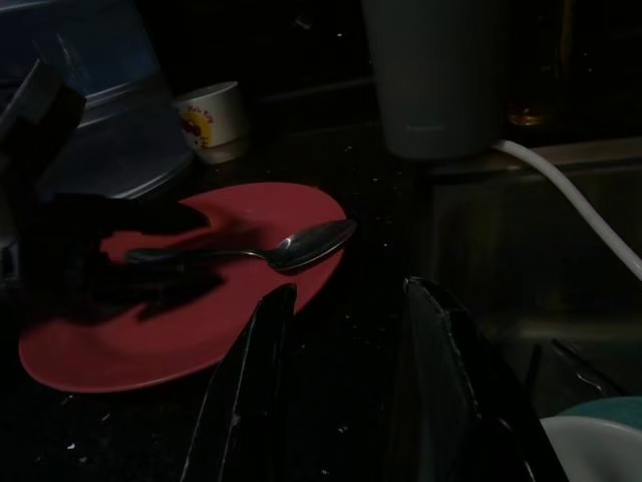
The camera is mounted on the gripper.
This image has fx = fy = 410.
Point column 545, row 105 lies at roughly 368 millimetres from the camera.
Of point column 346, row 217 and point column 208, row 343, the one farther from the camera is point column 346, row 217.
Relative to the camera, point column 528, row 111 sits at a depth of 370 millimetres.
The estimated depth of point column 447, row 38 from the camera is 309 millimetres.
For point column 129, row 446 versus point column 392, row 58, closer to the camera is point column 129, row 446.
The straight-line distance between point column 545, row 105 and point column 208, row 343 is 352 millimetres.
